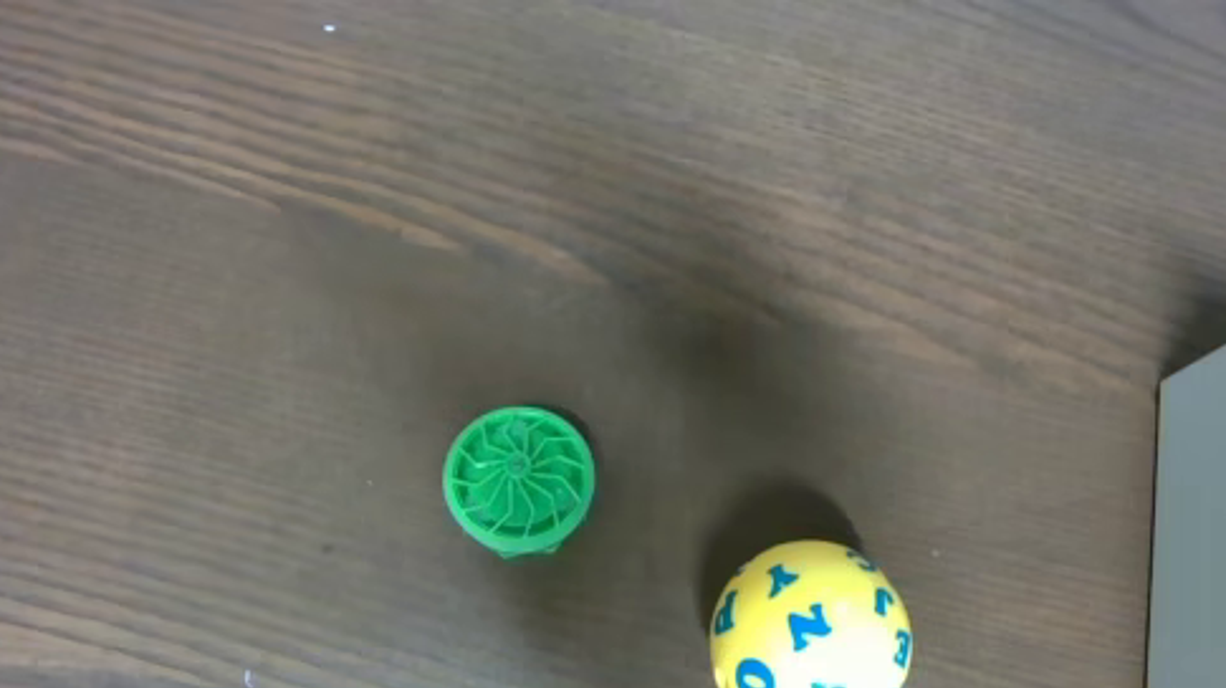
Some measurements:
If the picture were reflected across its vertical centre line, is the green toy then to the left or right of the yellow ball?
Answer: Right.
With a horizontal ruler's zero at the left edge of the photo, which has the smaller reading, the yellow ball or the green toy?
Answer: The green toy.
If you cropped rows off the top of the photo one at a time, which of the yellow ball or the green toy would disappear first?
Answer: The green toy.
